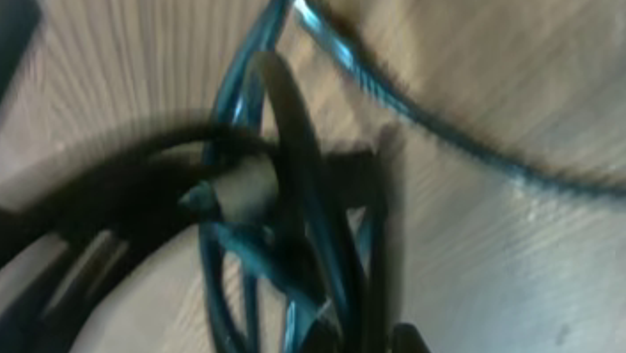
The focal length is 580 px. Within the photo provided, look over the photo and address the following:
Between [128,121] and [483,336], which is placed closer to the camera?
[483,336]

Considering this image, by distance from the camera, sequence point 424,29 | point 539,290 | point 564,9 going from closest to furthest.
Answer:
1. point 564,9
2. point 424,29
3. point 539,290

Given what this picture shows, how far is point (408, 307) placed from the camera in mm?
269

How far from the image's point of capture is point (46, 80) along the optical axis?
1.076 feet

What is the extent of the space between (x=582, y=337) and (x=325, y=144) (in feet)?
0.40

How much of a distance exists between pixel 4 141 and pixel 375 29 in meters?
0.37

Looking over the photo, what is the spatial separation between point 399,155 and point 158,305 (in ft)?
1.23

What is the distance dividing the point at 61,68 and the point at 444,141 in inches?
8.51

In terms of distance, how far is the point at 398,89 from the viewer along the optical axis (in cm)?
17.8

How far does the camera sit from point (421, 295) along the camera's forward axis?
10.02 inches

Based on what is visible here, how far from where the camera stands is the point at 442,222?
21.0cm

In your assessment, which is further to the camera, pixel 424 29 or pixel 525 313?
pixel 525 313

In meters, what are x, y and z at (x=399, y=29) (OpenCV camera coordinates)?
(0.025, -0.042, 0.161)

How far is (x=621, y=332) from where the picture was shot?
0.19 meters

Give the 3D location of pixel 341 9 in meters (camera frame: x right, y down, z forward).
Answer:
(0.009, -0.050, 0.170)

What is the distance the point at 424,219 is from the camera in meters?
0.21

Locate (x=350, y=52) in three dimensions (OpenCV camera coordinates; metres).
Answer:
(0.012, -0.039, 0.179)

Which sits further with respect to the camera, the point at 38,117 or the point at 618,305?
the point at 38,117

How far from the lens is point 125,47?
10.09 inches

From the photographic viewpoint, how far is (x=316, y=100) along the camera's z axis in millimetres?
205

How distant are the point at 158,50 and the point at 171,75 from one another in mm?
12

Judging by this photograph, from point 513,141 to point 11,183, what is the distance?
461mm

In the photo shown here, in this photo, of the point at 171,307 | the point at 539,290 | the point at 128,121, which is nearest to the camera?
the point at 539,290
